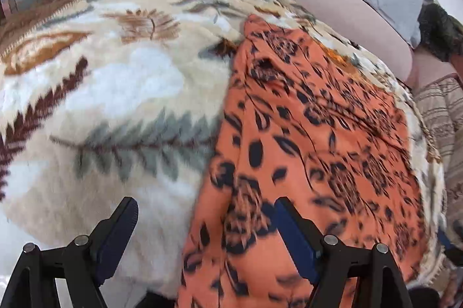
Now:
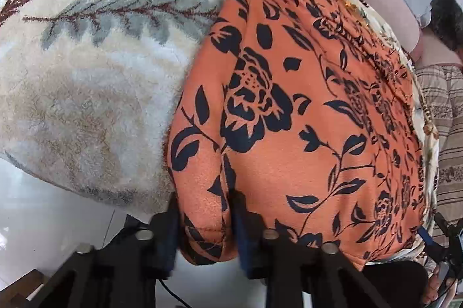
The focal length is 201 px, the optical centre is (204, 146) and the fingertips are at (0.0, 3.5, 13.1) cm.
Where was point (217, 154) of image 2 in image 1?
[216, 264]
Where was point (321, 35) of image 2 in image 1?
[311, 124]
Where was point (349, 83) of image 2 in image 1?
[335, 166]
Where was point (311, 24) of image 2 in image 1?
[301, 114]
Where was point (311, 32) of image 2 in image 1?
[300, 126]
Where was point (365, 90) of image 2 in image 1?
[353, 162]
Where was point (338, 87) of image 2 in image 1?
[321, 184]
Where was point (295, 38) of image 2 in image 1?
[283, 147]
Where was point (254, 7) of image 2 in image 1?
[247, 123]
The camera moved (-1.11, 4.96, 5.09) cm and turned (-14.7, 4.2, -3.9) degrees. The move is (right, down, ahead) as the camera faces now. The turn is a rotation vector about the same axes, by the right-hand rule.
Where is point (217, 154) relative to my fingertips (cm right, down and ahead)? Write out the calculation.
Match in image 1: (216, 264)
Lens distortion: too large to triangulate
Estimated depth ≈ 9.6 cm
Right of the camera = (x - centre x) * depth / focal length = (217 - 204) * 9.6 / 201 = 0.6 cm
Down from the camera = (y - centre y) * depth / focal length = (154 - 146) * 9.6 / 201 = 0.4 cm
From the fingertips = (right, down, depth) - fingertips = (0.6, 0.4, 9.6) - (0.0, 3.5, 13.1) = (0.6, -3.1, -3.5) cm
If I closed now, would that point be between the fingertips? no
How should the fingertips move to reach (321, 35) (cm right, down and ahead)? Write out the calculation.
Match in image 1: (311, 124)
Lens distortion: too large to triangulate
Estimated depth ≈ 17.9 cm
Right of the camera ≈ 13.8 cm
Down from the camera ≈ -13.0 cm
From the fingertips = (right, down, depth) - fingertips = (13.8, -13.0, 17.9) - (0.0, 3.5, 13.1) = (13.8, -16.5, 4.8) cm
If I closed now, would that point be between the fingertips? no
